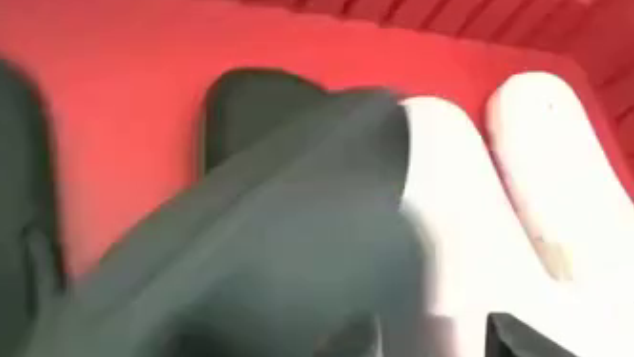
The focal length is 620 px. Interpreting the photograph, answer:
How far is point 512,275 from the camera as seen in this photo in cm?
29.3

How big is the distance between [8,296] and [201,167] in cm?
9.9

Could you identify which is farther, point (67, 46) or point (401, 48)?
point (401, 48)

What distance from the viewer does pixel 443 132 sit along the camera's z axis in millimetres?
330

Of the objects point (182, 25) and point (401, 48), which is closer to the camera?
point (182, 25)

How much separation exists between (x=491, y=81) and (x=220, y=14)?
199 millimetres

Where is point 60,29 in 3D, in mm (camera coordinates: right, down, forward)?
(-123, -71, 319)

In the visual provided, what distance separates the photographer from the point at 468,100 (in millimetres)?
426

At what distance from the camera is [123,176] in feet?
0.963

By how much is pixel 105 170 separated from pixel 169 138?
0.036m

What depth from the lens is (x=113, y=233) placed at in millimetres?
278

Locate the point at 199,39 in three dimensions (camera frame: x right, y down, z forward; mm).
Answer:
(-63, -75, 352)

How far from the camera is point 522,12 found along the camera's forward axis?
0.440 metres

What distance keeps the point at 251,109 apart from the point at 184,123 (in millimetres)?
35

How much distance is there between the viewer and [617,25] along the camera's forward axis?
0.456 meters

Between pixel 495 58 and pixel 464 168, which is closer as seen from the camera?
pixel 464 168

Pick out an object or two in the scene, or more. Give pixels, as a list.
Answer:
- black slide [224,285]

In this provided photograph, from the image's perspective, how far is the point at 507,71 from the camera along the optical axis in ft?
1.506
